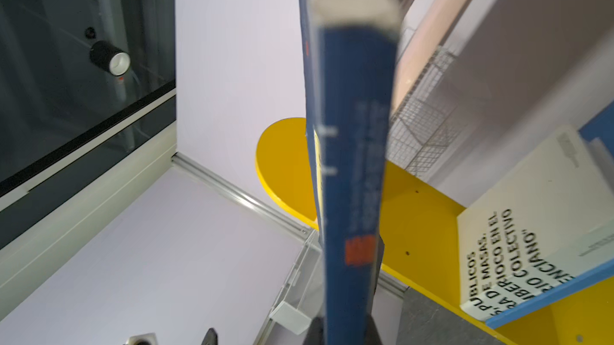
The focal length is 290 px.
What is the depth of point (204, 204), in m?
0.994
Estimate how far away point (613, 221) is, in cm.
25.6
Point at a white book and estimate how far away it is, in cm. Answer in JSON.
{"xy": [563, 215], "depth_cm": 30.4}
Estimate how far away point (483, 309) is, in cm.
37.7
